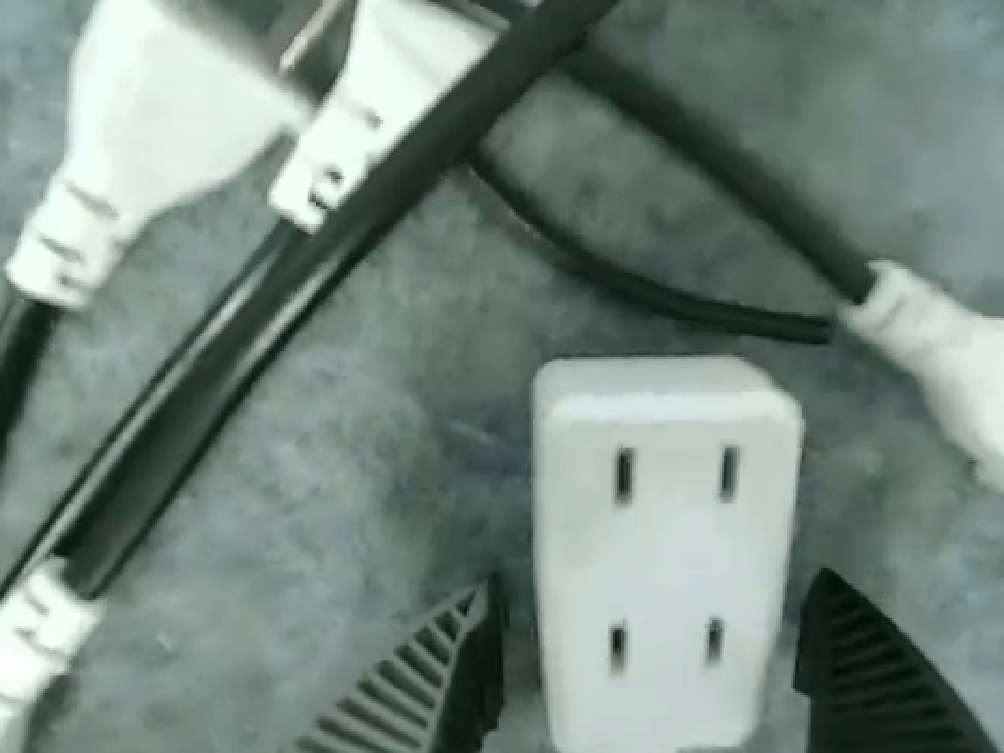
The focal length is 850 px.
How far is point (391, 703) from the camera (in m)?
0.088
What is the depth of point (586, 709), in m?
0.096
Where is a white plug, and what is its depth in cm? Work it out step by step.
Location: (664, 456)
Endpoints: (537, 568), (786, 568)
Span in the image = 786 − 537 = 249 px
Actual span ≈ 2.7 cm
Distance = focal length × actual span ÷ span in the image = 850 × 2.7 ÷ 249 = 9.2 cm
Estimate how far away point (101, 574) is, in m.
0.090
